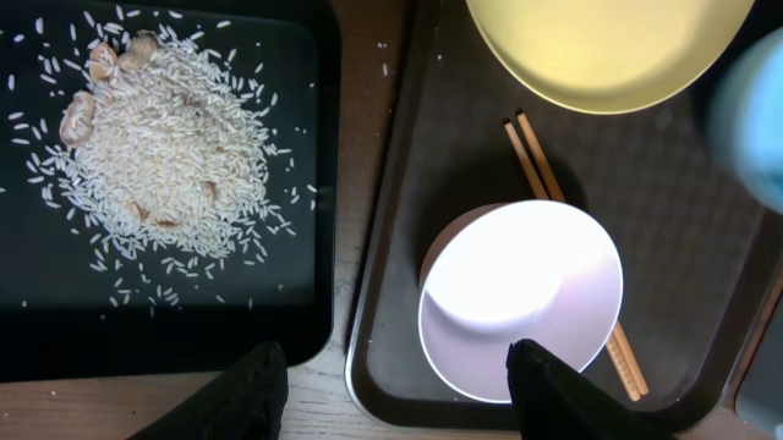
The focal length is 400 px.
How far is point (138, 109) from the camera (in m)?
0.189
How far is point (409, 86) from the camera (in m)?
0.222
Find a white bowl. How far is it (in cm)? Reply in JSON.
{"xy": [520, 281], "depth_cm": 26.2}
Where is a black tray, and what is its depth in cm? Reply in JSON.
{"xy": [80, 337], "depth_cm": 21.4}
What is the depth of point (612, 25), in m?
0.234
